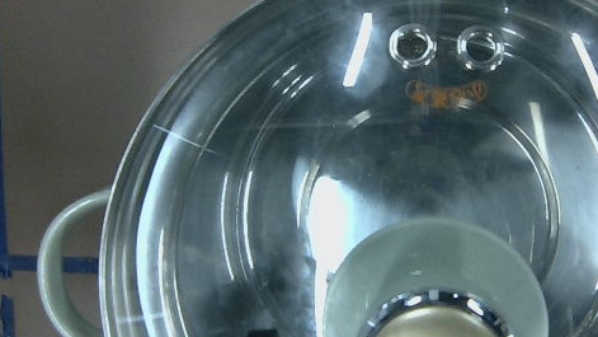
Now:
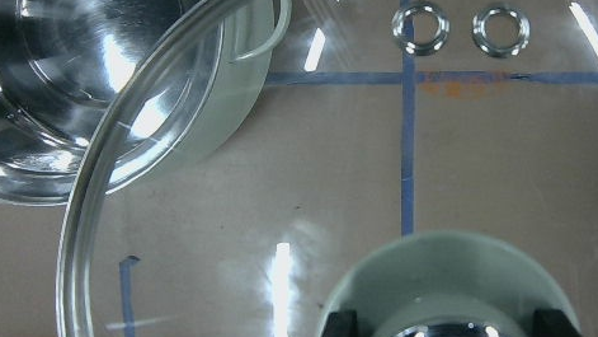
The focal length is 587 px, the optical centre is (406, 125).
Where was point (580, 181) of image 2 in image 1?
out of view
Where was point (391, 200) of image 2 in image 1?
out of view
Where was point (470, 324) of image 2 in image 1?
moved
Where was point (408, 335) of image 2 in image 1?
moved
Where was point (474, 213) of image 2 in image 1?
out of view
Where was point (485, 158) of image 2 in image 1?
out of view
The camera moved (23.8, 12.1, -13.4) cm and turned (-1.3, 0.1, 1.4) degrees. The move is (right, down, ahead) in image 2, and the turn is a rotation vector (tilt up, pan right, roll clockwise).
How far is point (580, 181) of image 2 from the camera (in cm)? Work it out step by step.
In image 1: out of view, so can't triangulate
Depth by eye ≈ 48.5 cm
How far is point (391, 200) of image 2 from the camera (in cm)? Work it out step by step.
In image 1: out of view, so can't triangulate
Depth by eye ≈ 49.1 cm
